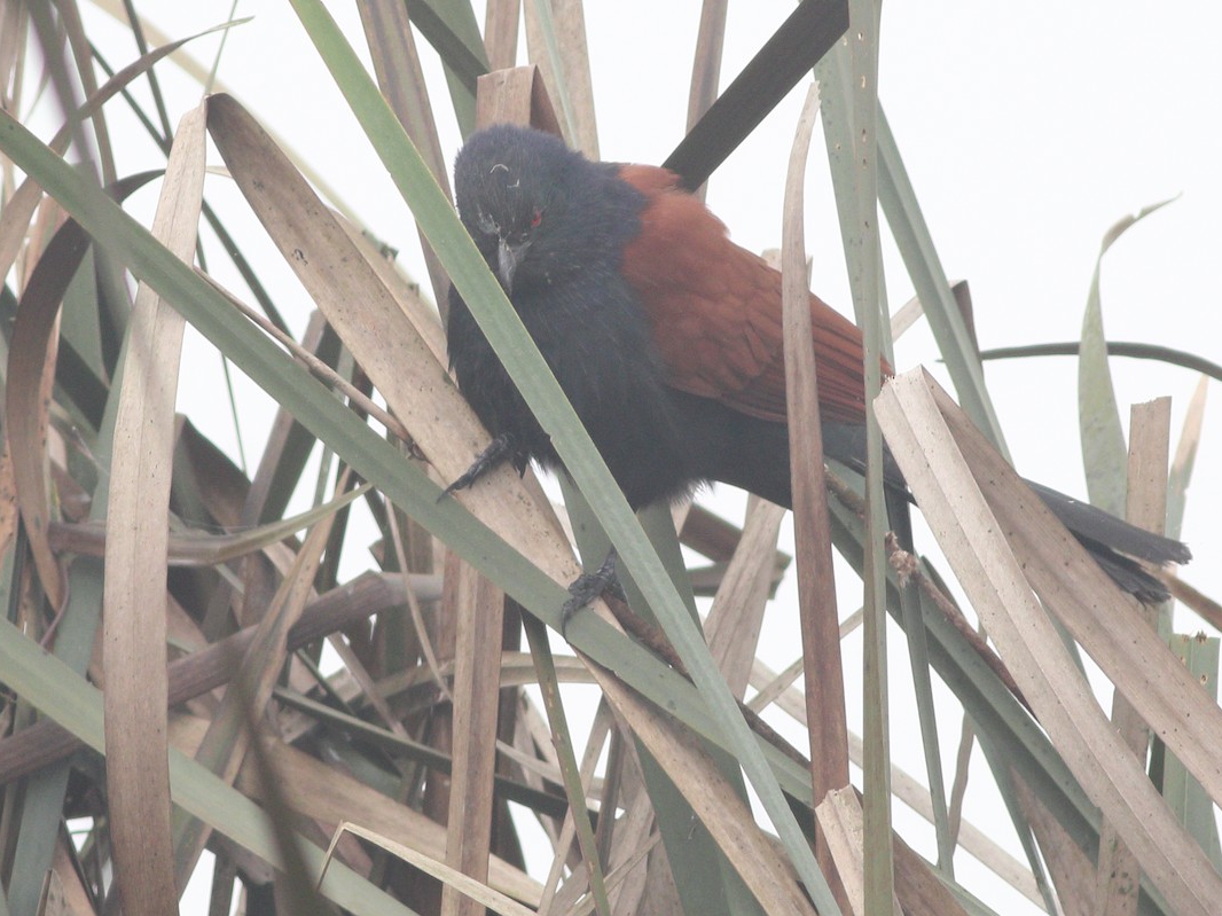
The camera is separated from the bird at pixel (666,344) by 31.9 in.
